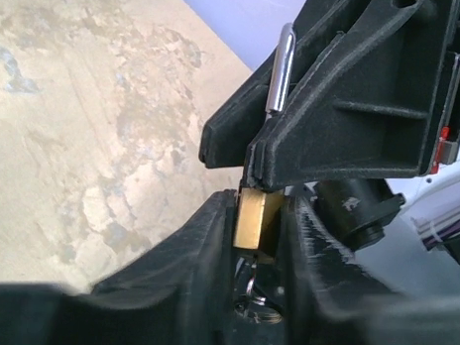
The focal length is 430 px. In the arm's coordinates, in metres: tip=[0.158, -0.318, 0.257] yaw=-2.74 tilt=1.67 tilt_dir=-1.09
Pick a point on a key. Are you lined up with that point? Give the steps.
Key: at (264, 300)
Going straight down, the gripper lands at: (260, 203)
Gap right in the picture: about 0.004 m
Gap up in the picture: about -0.034 m
Picture right, in the arm's axes = (cos(yaw), sin(yaw)) = (cos(-2.74), sin(-2.74)) = (-0.920, -0.391)
Picture up, in the arm's axes = (-sin(yaw), cos(yaw)) = (0.391, -0.920)
Move = gap right * picture right + gap up * picture up = 0.004 * (-0.920, -0.391) + (-0.034) * (0.391, -0.920) = (-0.017, 0.030) m
Goal = tip + move = (0.158, -0.318) + (-0.017, 0.030) = (0.141, -0.288) m
Distance to move = sqrt((-0.017)^2 + 0.030^2) = 0.034 m
Lined up (within 0.02 m)? 0.034 >= 0.02, so no
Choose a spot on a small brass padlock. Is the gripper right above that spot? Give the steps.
Small brass padlock: at (256, 224)
Going straight down, the gripper lands at: (260, 203)
Gap right in the picture: about -0.011 m
Gap up in the picture: about -0.024 m
Picture right, in the arm's axes = (cos(yaw), sin(yaw)) = (cos(-2.74), sin(-2.74)) = (-0.920, -0.391)
Picture up, in the arm's axes = (-sin(yaw), cos(yaw)) = (0.391, -0.920)
Move = gap right * picture right + gap up * picture up = -0.011 * (-0.920, -0.391) + (-0.024) * (0.391, -0.920) = (0.001, 0.026) m
Goal = tip + move = (0.158, -0.318) + (0.001, 0.026) = (0.159, -0.292) m
Distance to move = sqrt(0.001^2 + 0.026^2) = 0.026 m
Lined up (within 0.02 m)? 0.026 >= 0.02, so no
